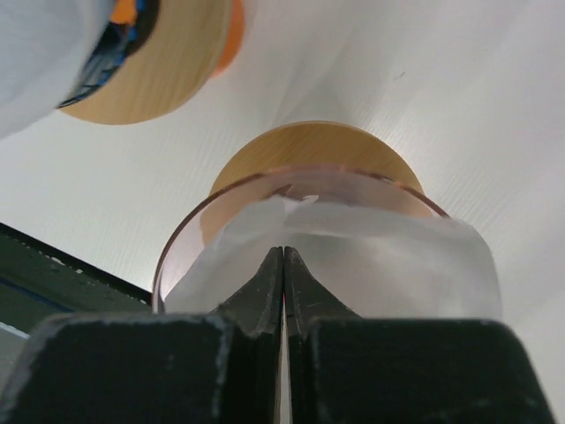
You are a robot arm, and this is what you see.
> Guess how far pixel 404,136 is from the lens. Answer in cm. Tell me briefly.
In this image, the depth of pixel 404,136 is roughly 29.8 centimetres.
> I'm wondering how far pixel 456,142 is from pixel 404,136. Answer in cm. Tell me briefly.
Going straight from pixel 404,136 to pixel 456,142 covers 4.6 centimetres.
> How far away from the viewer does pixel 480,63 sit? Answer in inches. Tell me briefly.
Measured from the camera, pixel 480,63 is 10.8 inches away.
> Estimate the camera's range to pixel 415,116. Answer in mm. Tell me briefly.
In camera coordinates, pixel 415,116 has a depth of 292 millimetres.
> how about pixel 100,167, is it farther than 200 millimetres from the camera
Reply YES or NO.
YES
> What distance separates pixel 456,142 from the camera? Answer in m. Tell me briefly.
In this image, the depth of pixel 456,142 is roughly 0.297 metres.
